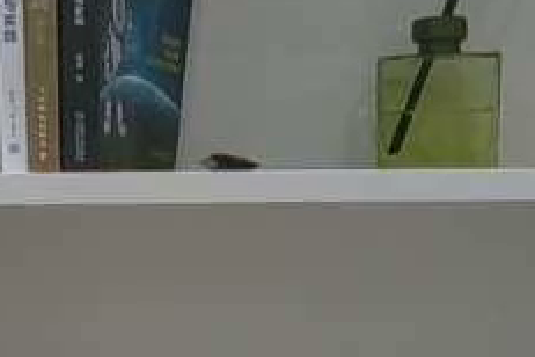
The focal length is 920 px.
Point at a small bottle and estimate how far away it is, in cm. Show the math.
Position in the image: (452, 124)
Edge pixels: (378, 92), (499, 92)
Span in pixels = 499 − 378 = 121 px
Physical span ≈ 8.7 cm
Depth = focal length × physical span ÷ span in pixels = 920 × 8.7 ÷ 121 = 66.1 cm
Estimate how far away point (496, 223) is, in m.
0.762
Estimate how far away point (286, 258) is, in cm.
76.5
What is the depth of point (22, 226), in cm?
76.1
